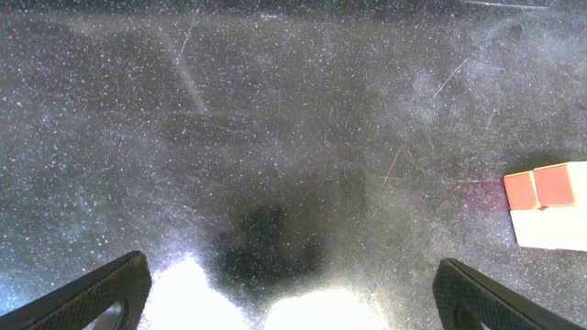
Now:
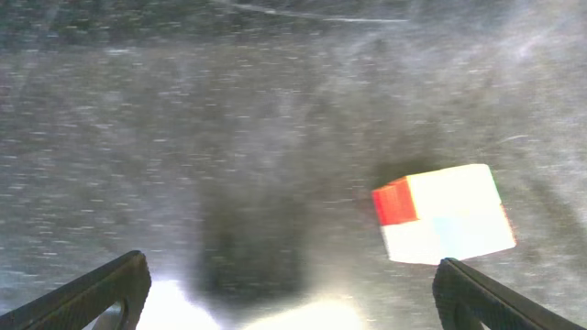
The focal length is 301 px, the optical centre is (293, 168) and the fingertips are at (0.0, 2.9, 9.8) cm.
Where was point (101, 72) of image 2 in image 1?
[253, 35]
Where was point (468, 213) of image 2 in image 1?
out of view
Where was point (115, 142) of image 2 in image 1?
[263, 101]
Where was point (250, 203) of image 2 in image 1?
[385, 172]
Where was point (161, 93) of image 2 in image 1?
[306, 59]
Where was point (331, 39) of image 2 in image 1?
[467, 22]
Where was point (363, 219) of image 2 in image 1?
[488, 201]
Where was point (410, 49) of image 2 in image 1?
[547, 38]
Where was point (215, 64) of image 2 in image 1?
[356, 37]
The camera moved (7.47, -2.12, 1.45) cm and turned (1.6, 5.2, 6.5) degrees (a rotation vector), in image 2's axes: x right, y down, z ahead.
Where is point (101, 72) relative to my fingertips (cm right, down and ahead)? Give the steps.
Match in image 1: (253, 35)
Lens distortion: small
Without the rotation = (253, 35) rotated by (-1.6, -5.2, -6.5) degrees = (211, 50)
Parallax in x = 211 − 101 = 110 px
Pixels from centre = 211 − 293 = -82 px
Depth = (focal length × move right − pixels from centre × move ahead) / parallax = (301 × 7.47 − (-82) × 1.45) / 110 = (2248.47 − (-118.9)) / 110 = 2367.37 / 110 = 21.5 cm
Right of the camera ≈ -13.9 cm
Down from the camera ≈ -6.9 cm
Offset = (right, down, depth) − fingertips = (-13.9, -6.9, 21.5) − (0.0, 2.9, 9.8) = (-13.9, -9.8, 11.7) cm
Between the fingers? no
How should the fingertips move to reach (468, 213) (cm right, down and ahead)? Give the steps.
Match in image 1: out of view, so can't triangulate
Depth ≈ 17.6 cm
Right of the camera = (x − centre x) × depth / focal length = (468 − 293) × 17.6 / 301 = 10.2 cm
Down from the camera = (y − centre y) × depth / focal length = (213 − 168) × 17.6 / 301 = 2.6 cm
Offset = (right, down, depth) − fingertips = (10.2, 2.6, 17.6) − (0.0, 2.9, 9.8) = (10.2, -0.3, 7.8) cm
Between the fingers? no
